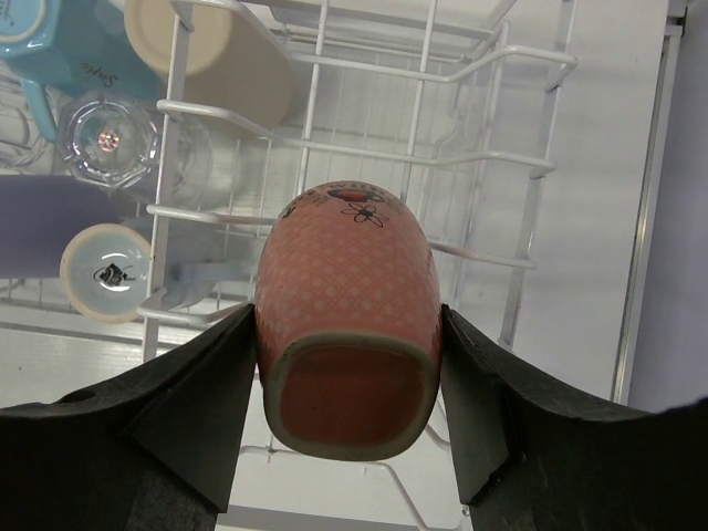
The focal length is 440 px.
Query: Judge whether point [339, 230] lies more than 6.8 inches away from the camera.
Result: no
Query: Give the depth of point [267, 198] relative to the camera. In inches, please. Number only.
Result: 16.3
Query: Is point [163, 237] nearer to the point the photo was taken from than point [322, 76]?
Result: yes
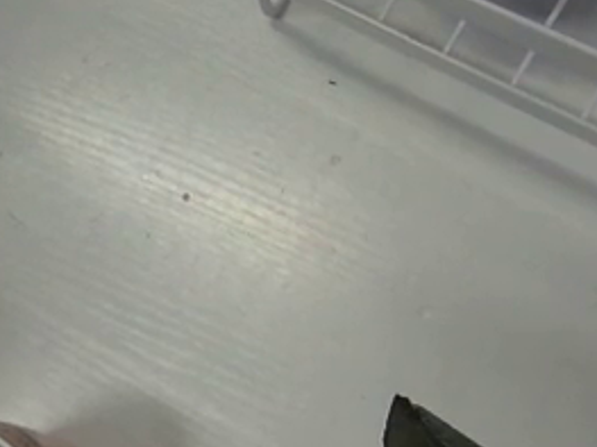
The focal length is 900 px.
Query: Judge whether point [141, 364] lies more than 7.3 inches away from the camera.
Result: yes
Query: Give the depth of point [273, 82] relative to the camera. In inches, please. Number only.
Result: 15.0
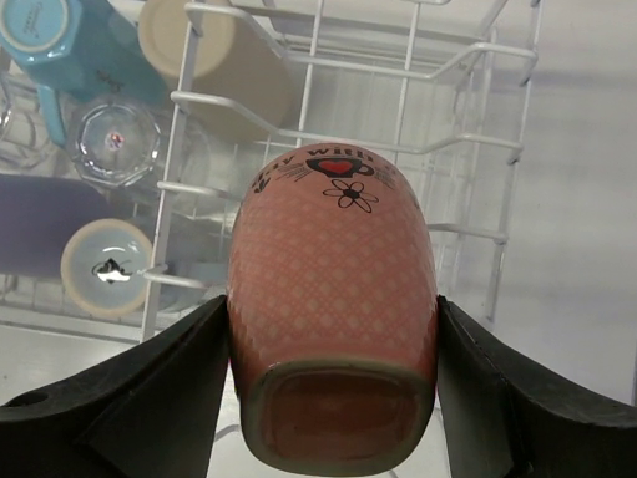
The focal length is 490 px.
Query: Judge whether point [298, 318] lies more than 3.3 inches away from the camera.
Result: yes
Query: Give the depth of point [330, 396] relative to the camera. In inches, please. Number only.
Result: 4.7
